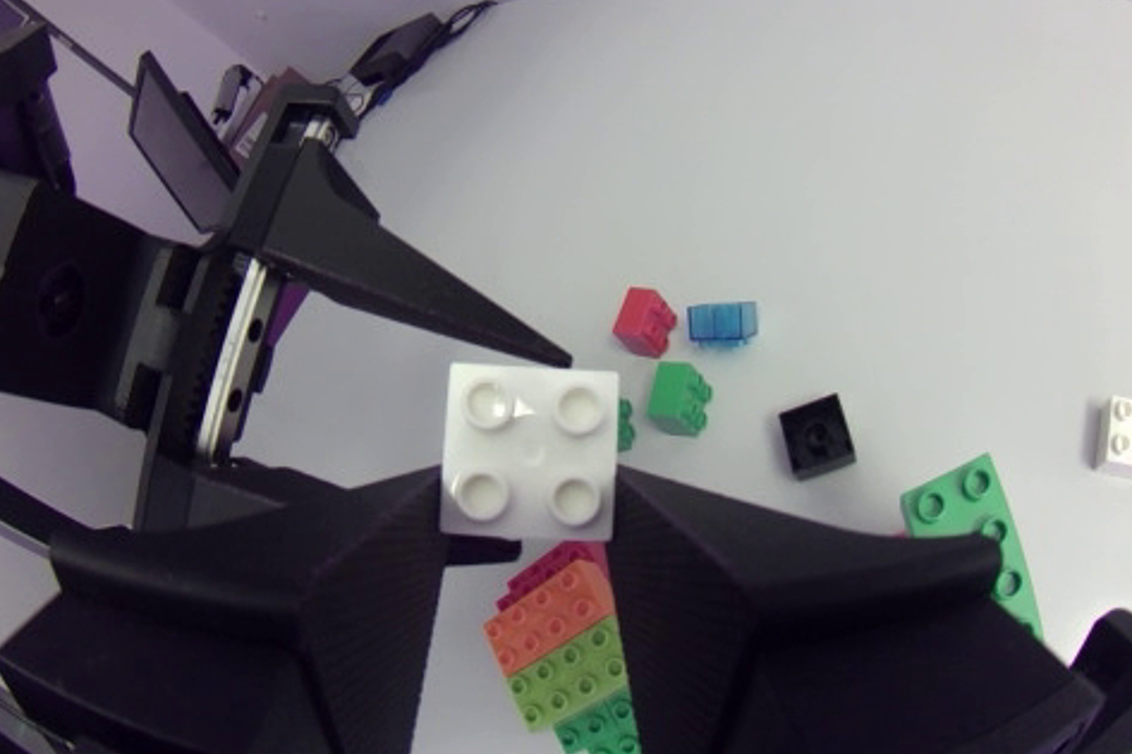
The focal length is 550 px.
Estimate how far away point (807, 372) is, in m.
0.264
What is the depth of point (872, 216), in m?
0.276
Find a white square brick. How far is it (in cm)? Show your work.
Pixel: (532, 417)
Opposite edges: (443, 448), (615, 457)
Apparent span = √((615 − 443)² + (457 − 448)²) = 172 px
Physical span ≈ 3.1 cm
Depth = focal length × physical span / apparent span = 550 × 3.1 / 172 = 9.9 cm
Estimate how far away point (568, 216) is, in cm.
44.1
